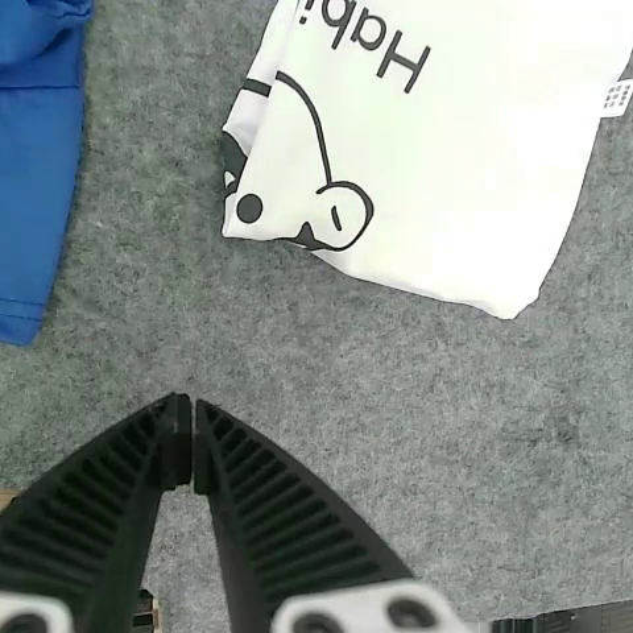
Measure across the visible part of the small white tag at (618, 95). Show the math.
Physical size ~ 1.6 cm
Opposite edges: (611, 116), (624, 81)
Apparent size = sqrt((624 - 611)**2 + (116 - 81)**2) = 37 px
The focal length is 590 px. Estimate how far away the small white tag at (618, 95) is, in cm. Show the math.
Depth = focal length * physical size / apparent size = 590 * 1.6 / 37 = 25.5 cm
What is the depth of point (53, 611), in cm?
7.1
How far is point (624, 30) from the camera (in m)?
0.24
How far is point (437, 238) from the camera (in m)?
0.24
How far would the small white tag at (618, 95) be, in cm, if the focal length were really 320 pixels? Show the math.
Depth = focal length * physical size / apparent size = 320 * 1.6 / 37 = 13.8 cm
